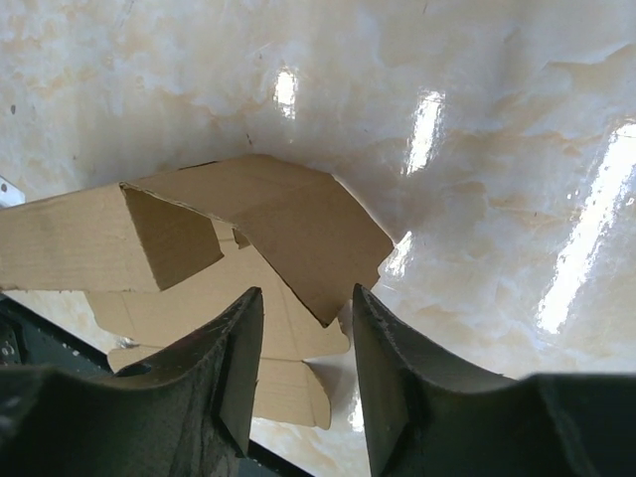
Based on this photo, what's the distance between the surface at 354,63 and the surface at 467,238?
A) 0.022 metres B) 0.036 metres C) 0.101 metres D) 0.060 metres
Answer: C
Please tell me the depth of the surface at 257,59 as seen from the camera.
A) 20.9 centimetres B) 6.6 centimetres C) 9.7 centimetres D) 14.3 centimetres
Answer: A
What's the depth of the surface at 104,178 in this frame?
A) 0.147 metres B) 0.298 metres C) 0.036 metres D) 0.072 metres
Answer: B
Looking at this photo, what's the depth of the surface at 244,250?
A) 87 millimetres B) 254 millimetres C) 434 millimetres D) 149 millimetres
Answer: B
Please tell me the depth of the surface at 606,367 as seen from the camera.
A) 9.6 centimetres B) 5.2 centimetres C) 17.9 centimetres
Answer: C
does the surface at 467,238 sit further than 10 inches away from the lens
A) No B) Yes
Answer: A
